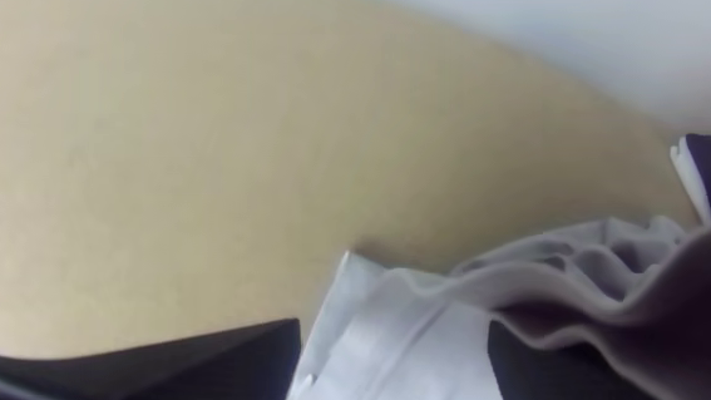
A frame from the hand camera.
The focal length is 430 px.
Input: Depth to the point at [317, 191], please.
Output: 257 mm
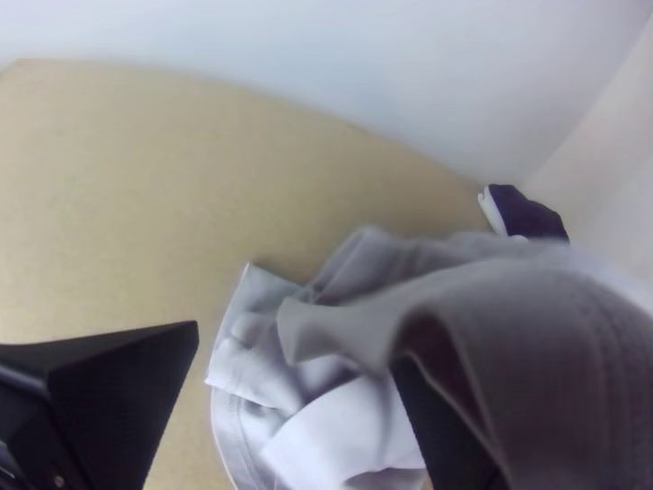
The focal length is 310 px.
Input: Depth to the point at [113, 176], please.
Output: 218 mm
